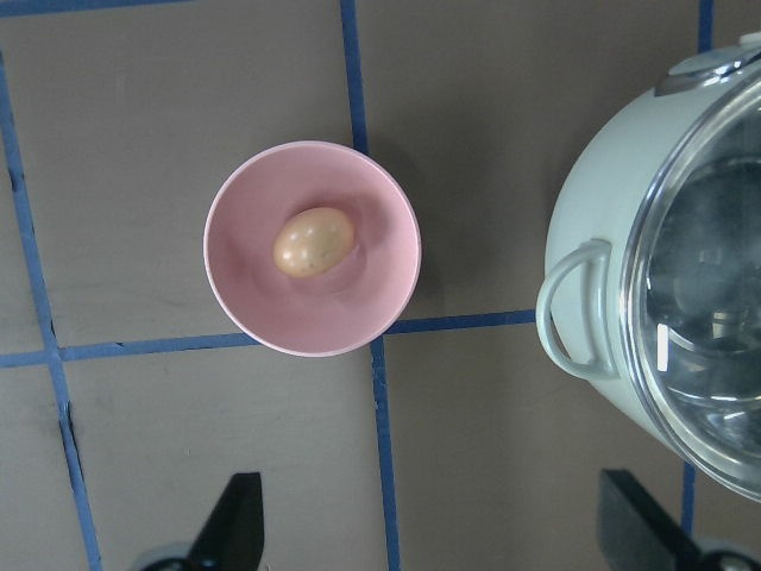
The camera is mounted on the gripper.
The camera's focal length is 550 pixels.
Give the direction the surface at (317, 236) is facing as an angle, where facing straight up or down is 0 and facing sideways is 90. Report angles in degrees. 22 deg
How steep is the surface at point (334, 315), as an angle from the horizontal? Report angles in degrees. 62 deg
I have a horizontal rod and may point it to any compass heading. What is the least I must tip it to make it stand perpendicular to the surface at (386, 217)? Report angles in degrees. 34 deg
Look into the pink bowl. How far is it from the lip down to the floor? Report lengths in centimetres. 4.8 cm
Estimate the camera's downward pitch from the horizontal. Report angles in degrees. 79 deg
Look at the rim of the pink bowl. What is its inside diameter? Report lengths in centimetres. 12.7 cm
